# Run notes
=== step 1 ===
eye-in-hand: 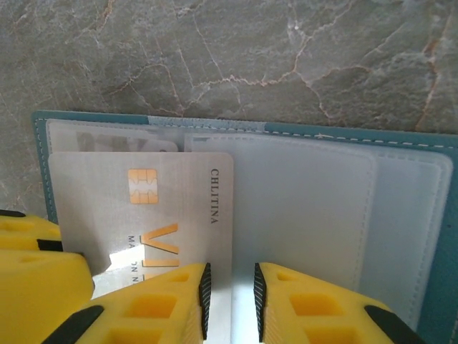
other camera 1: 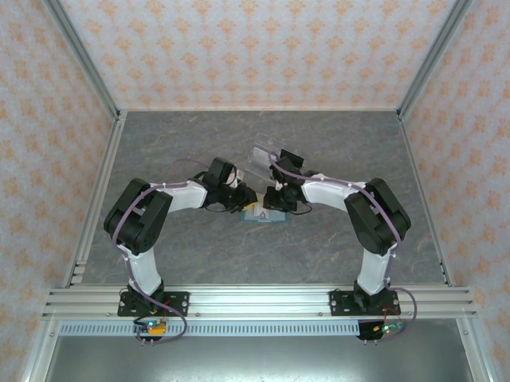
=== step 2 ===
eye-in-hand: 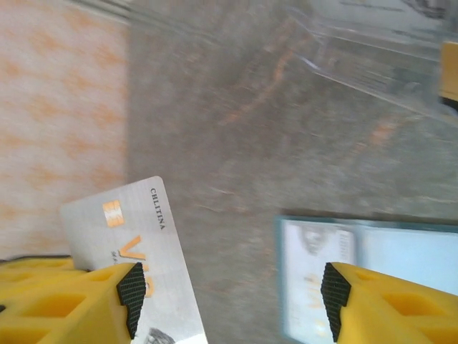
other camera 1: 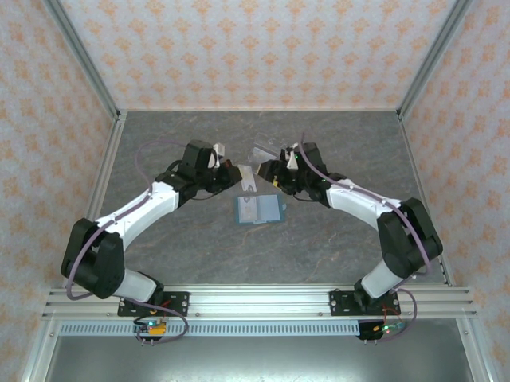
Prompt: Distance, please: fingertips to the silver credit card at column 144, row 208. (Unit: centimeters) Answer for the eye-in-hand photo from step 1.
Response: 3.7 centimetres

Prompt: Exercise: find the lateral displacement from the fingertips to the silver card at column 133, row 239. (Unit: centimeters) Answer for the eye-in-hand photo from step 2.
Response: 4.4 centimetres to the left

